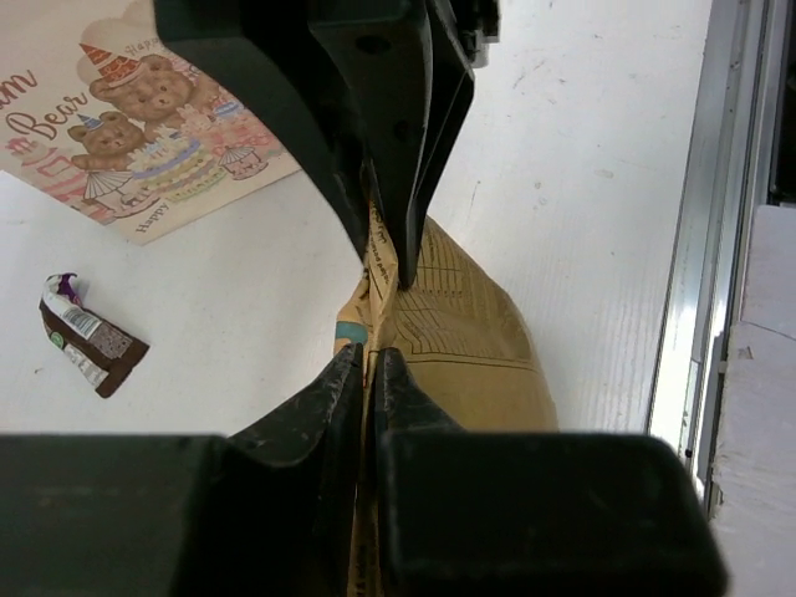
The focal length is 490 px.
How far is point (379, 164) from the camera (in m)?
0.14
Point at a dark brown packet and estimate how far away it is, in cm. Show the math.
Position in the image: (108, 348)
Opposite edges: (40, 304), (128, 373)
Apparent span = √((128 - 40)² + (373 - 304)²) = 112 px
Physical span ≈ 10.3 cm
Distance = focal length × physical span / apparent span = 490 × 10.3 / 112 = 45.1 cm
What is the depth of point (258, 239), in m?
0.45
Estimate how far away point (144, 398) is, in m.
0.43
